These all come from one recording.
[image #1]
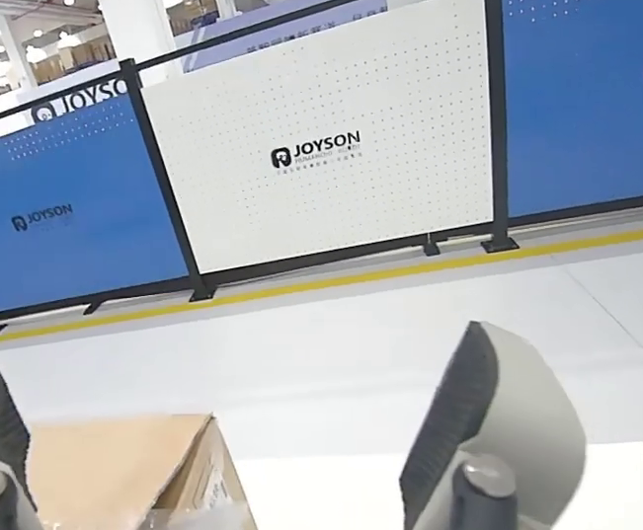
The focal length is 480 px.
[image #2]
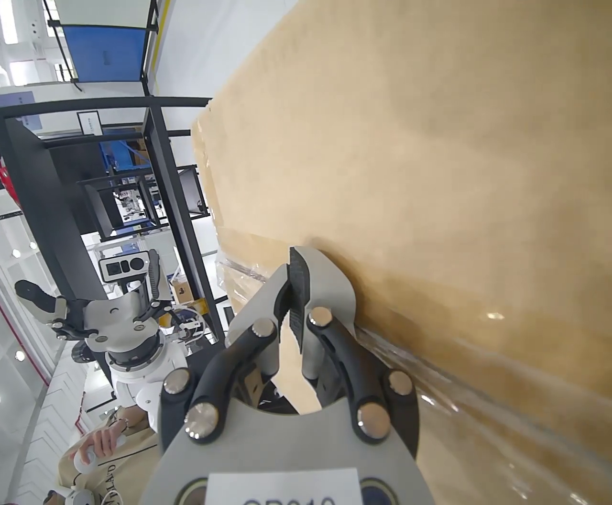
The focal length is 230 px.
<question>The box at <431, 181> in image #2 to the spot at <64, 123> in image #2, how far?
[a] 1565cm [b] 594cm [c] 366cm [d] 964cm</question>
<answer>[c]</answer>
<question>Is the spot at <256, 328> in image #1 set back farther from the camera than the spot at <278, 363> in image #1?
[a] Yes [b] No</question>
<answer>[a]</answer>
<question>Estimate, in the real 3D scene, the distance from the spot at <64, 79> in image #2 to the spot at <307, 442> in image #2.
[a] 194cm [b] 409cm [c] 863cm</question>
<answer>[b]</answer>
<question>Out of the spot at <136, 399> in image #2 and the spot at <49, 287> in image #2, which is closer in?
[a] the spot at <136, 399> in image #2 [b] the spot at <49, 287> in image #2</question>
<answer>[a]</answer>
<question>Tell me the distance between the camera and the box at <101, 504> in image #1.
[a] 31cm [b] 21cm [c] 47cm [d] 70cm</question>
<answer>[b]</answer>
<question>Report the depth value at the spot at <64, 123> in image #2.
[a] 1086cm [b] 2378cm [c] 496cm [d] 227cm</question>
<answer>[d]</answer>
